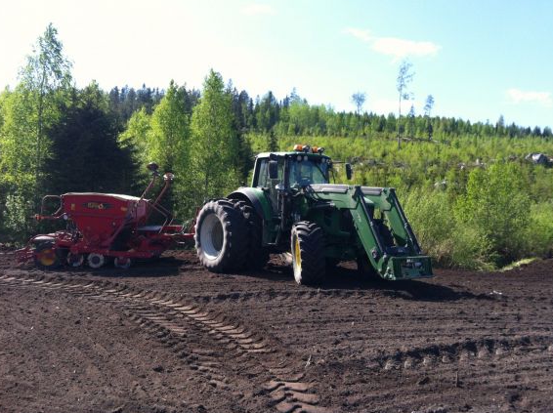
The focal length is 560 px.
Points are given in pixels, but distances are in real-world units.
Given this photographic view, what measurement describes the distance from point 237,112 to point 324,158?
2483 inches

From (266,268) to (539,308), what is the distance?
5512mm

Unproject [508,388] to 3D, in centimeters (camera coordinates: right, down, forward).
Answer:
(226, 177, 543)

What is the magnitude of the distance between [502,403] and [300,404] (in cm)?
183

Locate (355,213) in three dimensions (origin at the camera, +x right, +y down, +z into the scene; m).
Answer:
(1.37, 0.12, 9.73)

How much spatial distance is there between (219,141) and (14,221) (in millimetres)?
9246

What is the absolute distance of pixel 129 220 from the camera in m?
11.9

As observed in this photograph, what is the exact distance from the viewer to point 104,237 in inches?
466

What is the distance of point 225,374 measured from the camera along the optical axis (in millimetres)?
5770

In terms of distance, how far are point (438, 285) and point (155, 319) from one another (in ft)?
18.0

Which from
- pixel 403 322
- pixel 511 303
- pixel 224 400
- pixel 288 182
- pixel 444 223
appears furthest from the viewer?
pixel 444 223

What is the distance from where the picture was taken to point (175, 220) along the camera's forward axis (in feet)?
69.0

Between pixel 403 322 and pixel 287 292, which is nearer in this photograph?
pixel 403 322

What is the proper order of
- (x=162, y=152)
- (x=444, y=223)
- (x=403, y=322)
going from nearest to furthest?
(x=403, y=322), (x=444, y=223), (x=162, y=152)

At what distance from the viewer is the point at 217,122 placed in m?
24.1

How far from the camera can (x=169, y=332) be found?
711 cm

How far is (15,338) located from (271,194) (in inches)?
229

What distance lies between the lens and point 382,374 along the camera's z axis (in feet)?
18.8

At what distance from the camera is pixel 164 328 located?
7.28m

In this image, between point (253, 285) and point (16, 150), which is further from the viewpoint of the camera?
point (16, 150)

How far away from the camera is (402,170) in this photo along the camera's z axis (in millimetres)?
35498

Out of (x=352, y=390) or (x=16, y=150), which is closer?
(x=352, y=390)

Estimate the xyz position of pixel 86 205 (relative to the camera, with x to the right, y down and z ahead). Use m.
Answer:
(-3.96, -0.02, 11.70)
